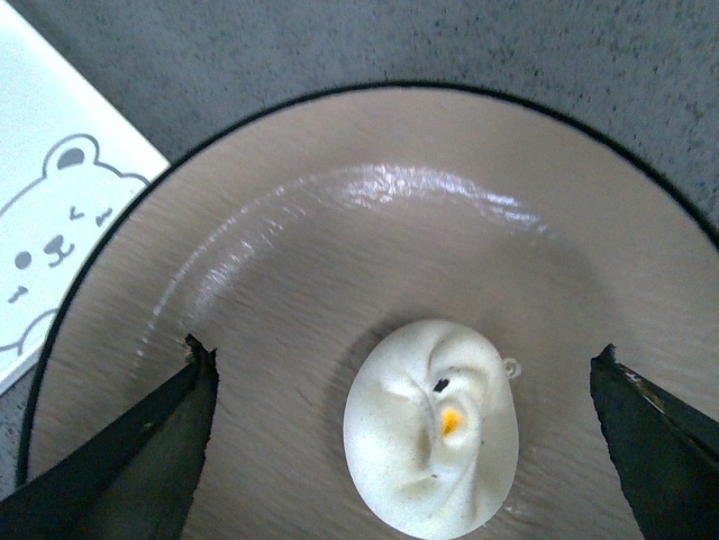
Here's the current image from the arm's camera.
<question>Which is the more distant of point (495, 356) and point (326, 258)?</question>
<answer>point (326, 258)</answer>
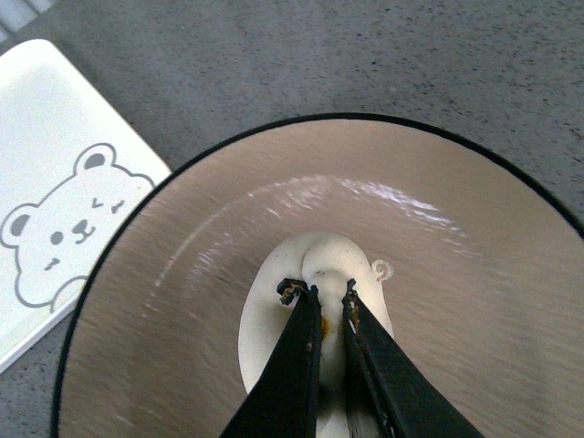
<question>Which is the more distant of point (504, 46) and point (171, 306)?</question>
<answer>point (504, 46)</answer>
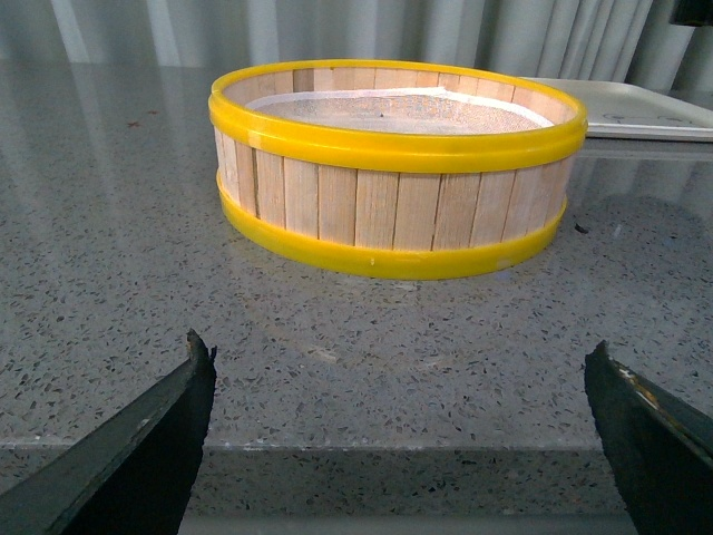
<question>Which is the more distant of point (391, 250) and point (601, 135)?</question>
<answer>point (601, 135)</answer>
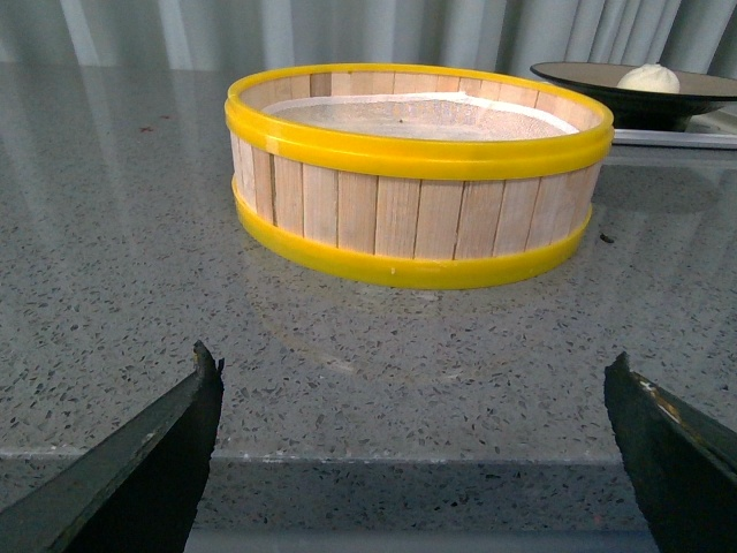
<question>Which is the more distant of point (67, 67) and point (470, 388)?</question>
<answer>point (67, 67)</answer>
